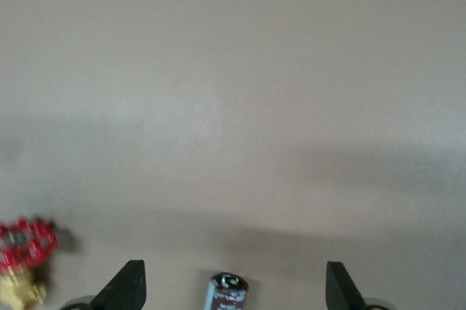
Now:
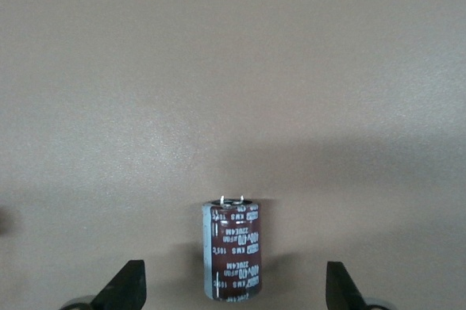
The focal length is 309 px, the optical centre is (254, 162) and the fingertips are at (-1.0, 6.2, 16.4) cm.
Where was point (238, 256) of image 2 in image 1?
out of view
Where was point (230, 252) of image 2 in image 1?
out of view
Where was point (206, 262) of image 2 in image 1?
out of view
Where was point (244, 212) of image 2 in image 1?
[235, 296]
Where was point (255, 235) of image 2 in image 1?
out of view
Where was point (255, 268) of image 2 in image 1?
out of view
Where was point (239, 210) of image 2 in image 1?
[232, 294]
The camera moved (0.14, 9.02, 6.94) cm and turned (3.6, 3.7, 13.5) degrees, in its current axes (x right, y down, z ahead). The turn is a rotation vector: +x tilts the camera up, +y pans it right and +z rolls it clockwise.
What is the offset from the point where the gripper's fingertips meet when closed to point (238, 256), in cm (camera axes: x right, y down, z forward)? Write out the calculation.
Same point in image 1: out of view, so can't triangulate
Estimated depth ≈ 14.7 cm
Right of the camera = (x − centre x) × depth / focal length = (238 − 254) × 14.7 / 309 = -0.8 cm
Down from the camera = (y − centre y) × depth / focal length = (256 − 162) × 14.7 / 309 = 4.5 cm
From the fingertips = (right, down, depth) − fingertips = (-0.8, 4.5, 14.7) − (-1.0, 6.2, 16.4) = (0.2, -1.7, -1.7) cm
Between the fingers? no
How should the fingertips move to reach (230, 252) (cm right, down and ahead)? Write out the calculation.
Same point in image 1: out of view, so can't triangulate
Estimated depth ≈ 14.6 cm
Right of the camera = (x − centre x) × depth / focal length = (230 − 254) × 14.6 / 309 = -1.1 cm
Down from the camera = (y − centre y) × depth / focal length = (252 − 162) × 14.6 / 309 = 4.3 cm
From the fingertips = (right, down, depth) − fingertips = (-1.1, 4.3, 14.6) − (-1.0, 6.2, 16.4) = (-0.1, -1.9, -1.8) cm
Between the fingers? no
